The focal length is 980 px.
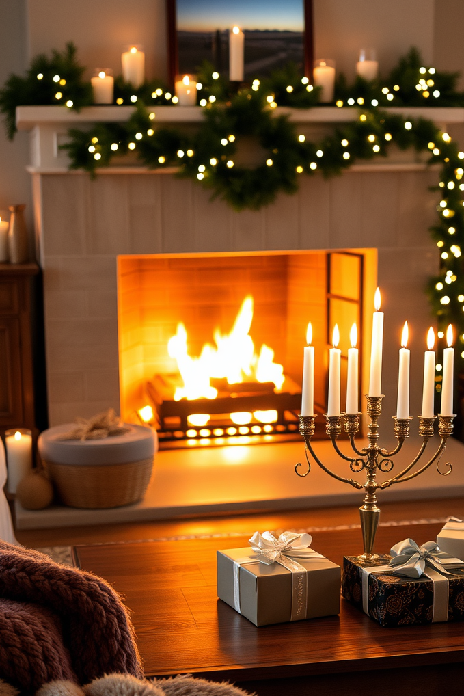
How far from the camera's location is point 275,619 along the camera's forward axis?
1759 millimetres

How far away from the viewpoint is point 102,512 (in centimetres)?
362

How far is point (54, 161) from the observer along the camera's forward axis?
4020 mm

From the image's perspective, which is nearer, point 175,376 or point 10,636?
point 10,636

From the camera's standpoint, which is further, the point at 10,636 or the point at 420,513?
the point at 420,513

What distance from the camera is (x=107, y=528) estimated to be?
11.8ft

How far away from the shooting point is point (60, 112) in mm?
3925

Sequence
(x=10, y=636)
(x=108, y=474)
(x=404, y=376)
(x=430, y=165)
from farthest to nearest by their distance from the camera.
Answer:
1. (x=430, y=165)
2. (x=108, y=474)
3. (x=404, y=376)
4. (x=10, y=636)

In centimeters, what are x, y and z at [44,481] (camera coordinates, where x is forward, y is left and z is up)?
(365, 70, -50)

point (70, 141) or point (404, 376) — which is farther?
point (70, 141)

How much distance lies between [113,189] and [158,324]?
3.04ft

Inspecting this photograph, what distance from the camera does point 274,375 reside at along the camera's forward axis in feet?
15.8

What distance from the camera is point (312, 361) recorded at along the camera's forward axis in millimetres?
1820

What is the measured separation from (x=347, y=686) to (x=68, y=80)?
9.76ft

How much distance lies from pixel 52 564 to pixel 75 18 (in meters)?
3.30

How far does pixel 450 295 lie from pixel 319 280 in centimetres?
72

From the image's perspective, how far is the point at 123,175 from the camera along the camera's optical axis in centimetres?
409

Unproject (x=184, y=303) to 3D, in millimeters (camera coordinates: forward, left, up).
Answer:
(4849, 232, 219)

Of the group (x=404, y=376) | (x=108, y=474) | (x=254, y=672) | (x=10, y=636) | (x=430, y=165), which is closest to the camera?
(x=10, y=636)

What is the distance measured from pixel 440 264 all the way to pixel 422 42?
97cm

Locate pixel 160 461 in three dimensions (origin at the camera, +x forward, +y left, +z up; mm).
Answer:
(4261, 314, -495)

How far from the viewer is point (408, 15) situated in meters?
4.33

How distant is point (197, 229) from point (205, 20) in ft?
2.84
